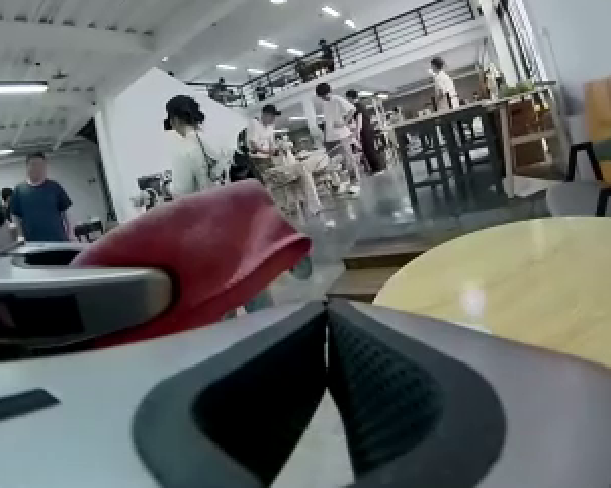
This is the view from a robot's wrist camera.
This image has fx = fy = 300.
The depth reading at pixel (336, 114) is 145.7 inches.
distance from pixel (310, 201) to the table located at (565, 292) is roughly 131.8 inches
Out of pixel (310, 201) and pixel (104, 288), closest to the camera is pixel (104, 288).
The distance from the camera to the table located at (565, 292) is 16.0 inches.
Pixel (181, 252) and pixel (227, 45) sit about 195.9 inches from each other.
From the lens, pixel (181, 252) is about 6.5 inches away.
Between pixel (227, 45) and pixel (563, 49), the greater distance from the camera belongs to pixel (227, 45).
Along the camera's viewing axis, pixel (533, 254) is 21.1 inches out.
